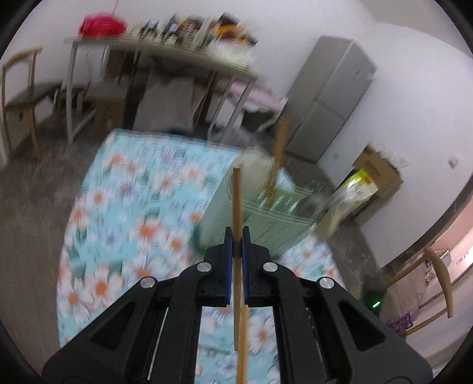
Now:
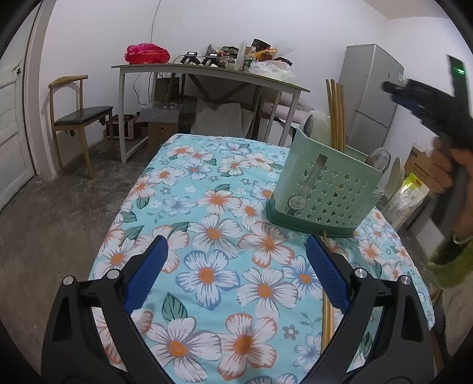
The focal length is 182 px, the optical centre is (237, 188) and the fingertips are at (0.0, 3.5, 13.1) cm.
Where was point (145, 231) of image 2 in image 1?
[88, 271]
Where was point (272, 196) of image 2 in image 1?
[200, 222]
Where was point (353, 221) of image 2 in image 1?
[281, 249]
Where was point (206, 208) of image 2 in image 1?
[136, 243]
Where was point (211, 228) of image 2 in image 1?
[141, 269]
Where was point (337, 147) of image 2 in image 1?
[267, 196]
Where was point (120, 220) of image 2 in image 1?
[66, 257]
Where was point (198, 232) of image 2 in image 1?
[131, 274]
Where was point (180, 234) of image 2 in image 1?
[116, 277]
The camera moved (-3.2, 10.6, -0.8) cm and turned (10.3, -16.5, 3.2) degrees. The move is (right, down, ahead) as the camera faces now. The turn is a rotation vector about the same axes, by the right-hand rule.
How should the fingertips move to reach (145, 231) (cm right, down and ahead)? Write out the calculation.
Match in image 1: (88, 271)
Lens distortion: too large to triangulate
Depth by eye ≈ 20.4 cm
Right of the camera ≈ -11.6 cm
Down from the camera ≈ 5.4 cm
From the fingertips = (right, down, depth) − fingertips = (-11.6, 5.4, 20.4) − (0.0, 3.5, 13.1) = (-11.6, 1.9, 7.3) cm
Between the fingers? no
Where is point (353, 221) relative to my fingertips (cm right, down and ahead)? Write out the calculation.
Match in image 1: (281, 249)
Lens distortion: large, but it has little effect on this depth
Corrected for the turn = (281, 249) rotated by (-10.3, 16.5, -3.2) degrees = (355, 295)
Parallax in y = 295 − 221 = 74 px
Pixels from centre = 295 − 188 = 107 px
Depth = (focal length × move down − pixels from centre × move ahead) / parallax = (182 × 10.6 − 107 × (-0.8)) / 74 = (1929.2 − (-85.6)) / 74 = 2014.8 / 74 = 27.2 cm
Right of the camera ≈ 20.5 cm
Down from the camera ≈ 6.0 cm
From the fingertips = (right, down, depth) − fingertips = (20.5, 6.0, 27.2) − (0.0, 3.5, 13.1) = (20.5, 2.5, 14.1) cm
Between the fingers? no
